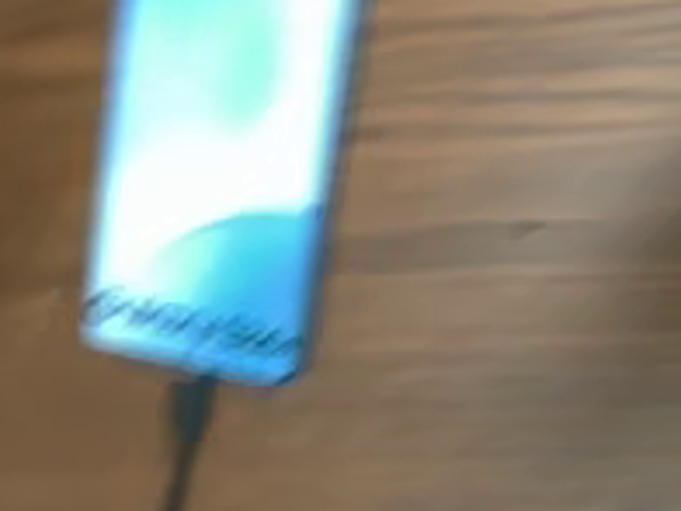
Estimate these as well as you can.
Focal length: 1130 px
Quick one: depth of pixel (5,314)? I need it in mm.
403 millimeters or so.
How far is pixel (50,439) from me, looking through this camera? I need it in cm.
The camera is 40.4 centimeters from pixel (50,439).
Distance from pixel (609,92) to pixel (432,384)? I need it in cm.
Around 10.6 centimeters, point to point.
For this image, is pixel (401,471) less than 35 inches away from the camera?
yep
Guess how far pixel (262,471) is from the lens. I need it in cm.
I'd estimate 37.8 centimeters.
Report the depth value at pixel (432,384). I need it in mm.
It's 355 millimeters away.
